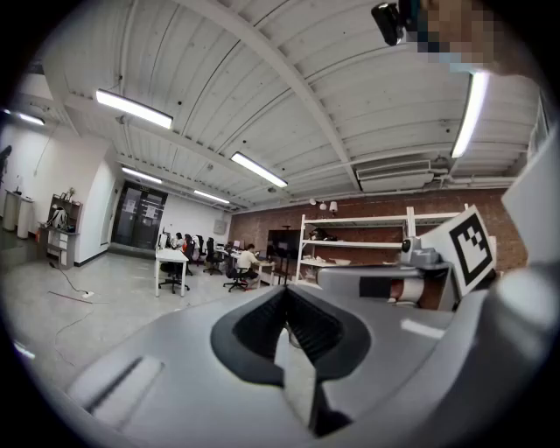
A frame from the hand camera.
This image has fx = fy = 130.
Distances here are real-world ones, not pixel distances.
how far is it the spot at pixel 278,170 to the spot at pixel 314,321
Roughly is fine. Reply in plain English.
Close to 3.0 metres.
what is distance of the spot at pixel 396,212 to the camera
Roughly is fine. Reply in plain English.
That's 2.1 metres.
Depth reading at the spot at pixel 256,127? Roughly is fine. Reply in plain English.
Roughly 1.7 metres from the viewpoint.
